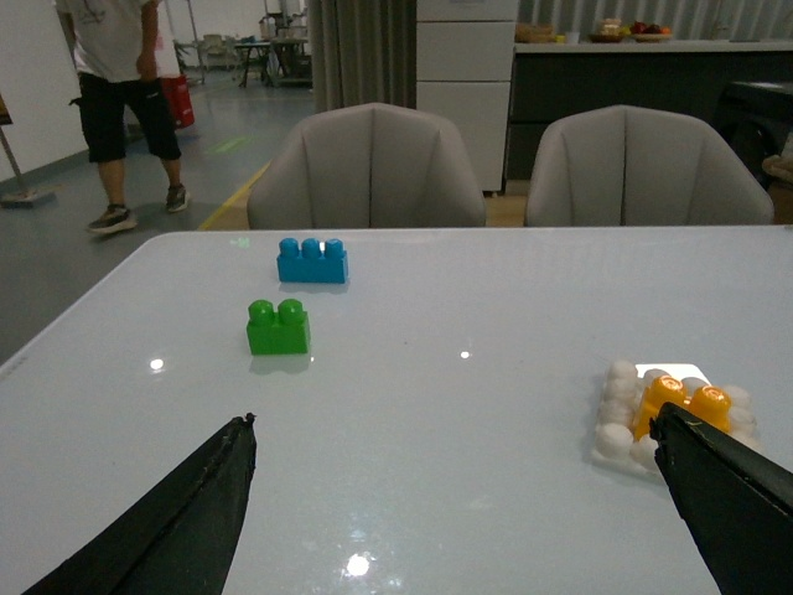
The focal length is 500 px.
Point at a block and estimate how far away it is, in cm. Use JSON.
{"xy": [310, 265], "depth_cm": 69.2}
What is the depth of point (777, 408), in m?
0.47
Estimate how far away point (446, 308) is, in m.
0.66
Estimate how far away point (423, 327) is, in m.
0.61
